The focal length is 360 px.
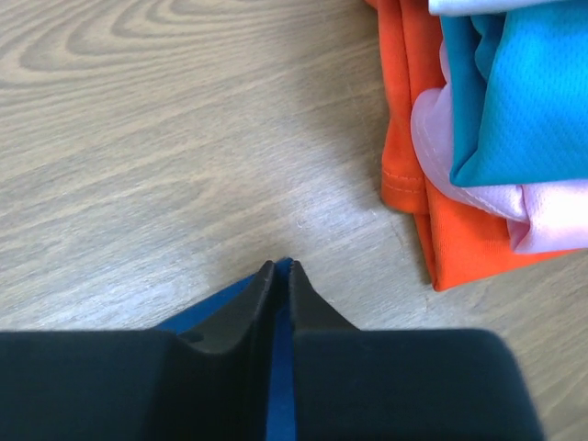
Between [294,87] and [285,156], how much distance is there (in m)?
0.031

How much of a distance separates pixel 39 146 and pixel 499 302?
0.213 metres

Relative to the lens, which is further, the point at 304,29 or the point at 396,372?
the point at 304,29

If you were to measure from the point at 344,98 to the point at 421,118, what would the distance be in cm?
4.7

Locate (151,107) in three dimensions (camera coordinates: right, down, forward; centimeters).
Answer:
(-6.2, -4.9, 15.3)

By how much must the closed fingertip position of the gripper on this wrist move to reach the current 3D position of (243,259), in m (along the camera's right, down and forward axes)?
(-0.017, -0.004, 0.006)

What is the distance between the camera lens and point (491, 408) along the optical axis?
2.9cm

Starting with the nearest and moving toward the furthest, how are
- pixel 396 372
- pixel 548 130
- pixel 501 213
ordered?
1. pixel 396 372
2. pixel 548 130
3. pixel 501 213

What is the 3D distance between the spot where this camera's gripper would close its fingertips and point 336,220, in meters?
0.033

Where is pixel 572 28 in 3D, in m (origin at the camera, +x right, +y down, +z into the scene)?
(0.061, -0.043, 0.079)

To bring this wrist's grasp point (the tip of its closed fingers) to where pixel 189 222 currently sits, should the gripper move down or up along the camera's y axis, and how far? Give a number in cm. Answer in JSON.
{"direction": "up", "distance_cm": 1.9}

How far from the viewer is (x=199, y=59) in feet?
0.509

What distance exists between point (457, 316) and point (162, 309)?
13.1cm

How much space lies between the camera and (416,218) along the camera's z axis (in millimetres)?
158

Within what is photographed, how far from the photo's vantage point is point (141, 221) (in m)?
0.151

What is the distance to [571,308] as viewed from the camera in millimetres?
169

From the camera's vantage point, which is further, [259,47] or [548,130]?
[259,47]

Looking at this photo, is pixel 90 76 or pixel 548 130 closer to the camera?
pixel 548 130

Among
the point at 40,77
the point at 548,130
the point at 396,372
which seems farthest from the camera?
the point at 40,77

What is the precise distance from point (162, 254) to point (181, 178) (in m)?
0.033

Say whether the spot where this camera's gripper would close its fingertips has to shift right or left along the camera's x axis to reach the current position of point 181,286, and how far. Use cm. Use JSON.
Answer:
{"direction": "left", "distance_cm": 4.3}

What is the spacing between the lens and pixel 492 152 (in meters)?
0.093

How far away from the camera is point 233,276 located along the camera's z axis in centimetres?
15.5

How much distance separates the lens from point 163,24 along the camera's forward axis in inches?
6.07

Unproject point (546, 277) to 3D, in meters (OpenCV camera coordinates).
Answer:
(0.118, 0.026, 0.168)

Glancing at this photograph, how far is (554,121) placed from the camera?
0.085 meters
